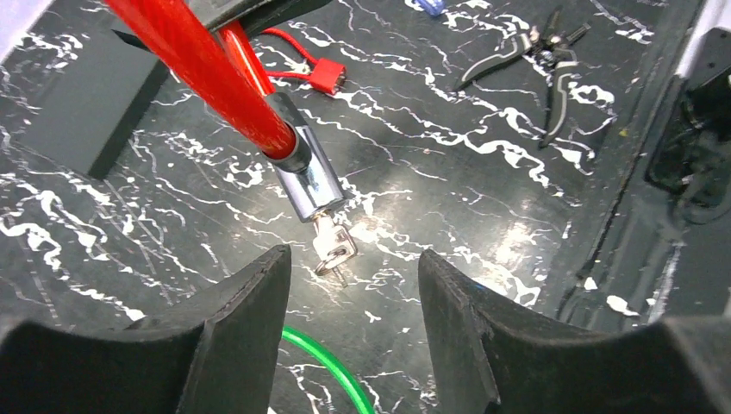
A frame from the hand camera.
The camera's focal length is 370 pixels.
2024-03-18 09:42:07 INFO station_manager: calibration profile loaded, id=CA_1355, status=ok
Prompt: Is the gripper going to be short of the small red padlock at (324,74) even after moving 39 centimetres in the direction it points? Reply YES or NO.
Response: NO

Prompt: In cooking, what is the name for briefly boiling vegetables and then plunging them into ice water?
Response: Blanching

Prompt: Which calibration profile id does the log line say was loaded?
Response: The log line says the loaded profile id was CA_1355.

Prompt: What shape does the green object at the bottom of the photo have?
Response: It is a long, thin, curved tube-like shape.

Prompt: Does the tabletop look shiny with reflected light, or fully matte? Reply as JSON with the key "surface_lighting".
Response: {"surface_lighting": "shiny with reflected light"}

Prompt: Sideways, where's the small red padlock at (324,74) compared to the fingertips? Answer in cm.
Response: left 3.6

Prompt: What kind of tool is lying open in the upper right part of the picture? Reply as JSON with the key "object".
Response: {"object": "pliers"}

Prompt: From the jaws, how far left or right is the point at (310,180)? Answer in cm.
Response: left 1.8

